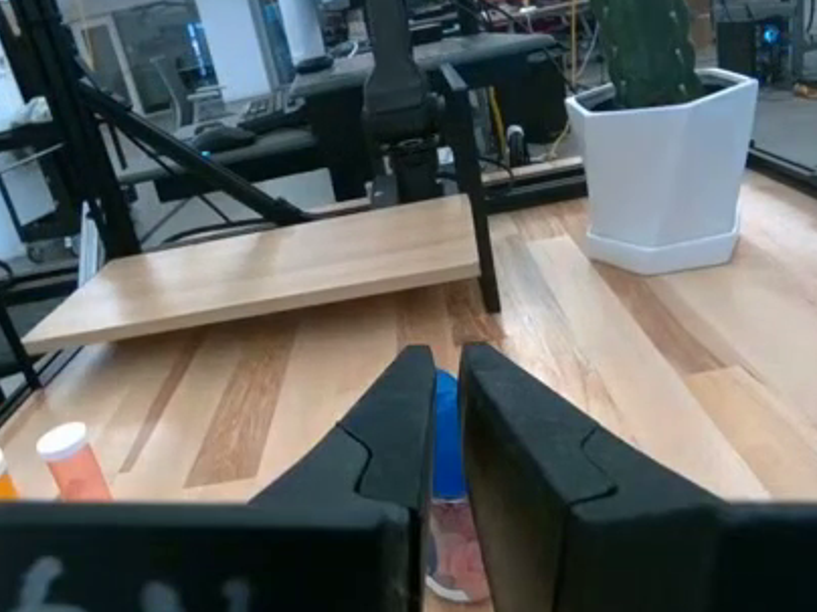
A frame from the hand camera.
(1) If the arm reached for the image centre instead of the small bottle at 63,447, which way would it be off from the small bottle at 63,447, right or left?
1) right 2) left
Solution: 1)
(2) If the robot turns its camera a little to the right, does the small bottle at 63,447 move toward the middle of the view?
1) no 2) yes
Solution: 1)
